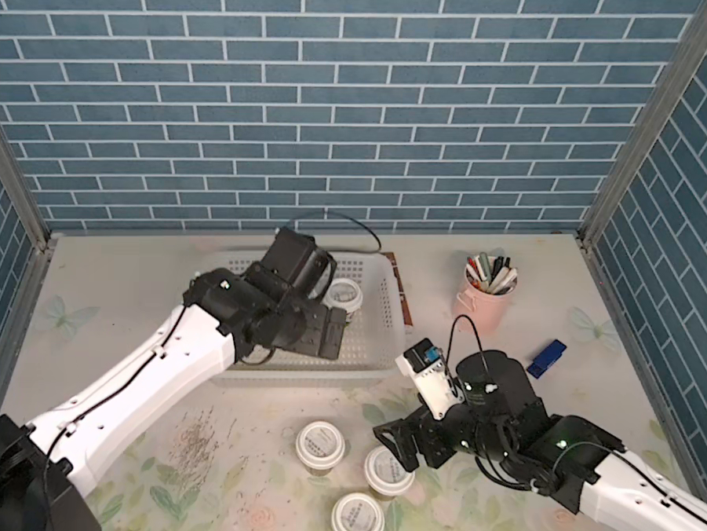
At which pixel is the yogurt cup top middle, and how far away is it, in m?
(318, 447), 0.863 m
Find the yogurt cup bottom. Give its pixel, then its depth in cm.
(358, 519), 79.3 cm
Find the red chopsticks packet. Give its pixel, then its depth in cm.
(406, 309), 109.1 cm
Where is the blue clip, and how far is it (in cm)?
(544, 360), 101.0 cm
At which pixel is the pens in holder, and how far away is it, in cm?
(493, 274), 103.9 cm
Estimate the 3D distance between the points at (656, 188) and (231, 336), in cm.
92.4
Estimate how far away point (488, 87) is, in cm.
101.2
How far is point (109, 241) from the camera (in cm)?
122.6
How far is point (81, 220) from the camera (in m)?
1.250
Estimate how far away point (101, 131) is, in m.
1.072
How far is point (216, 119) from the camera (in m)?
1.056
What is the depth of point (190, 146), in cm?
110.6
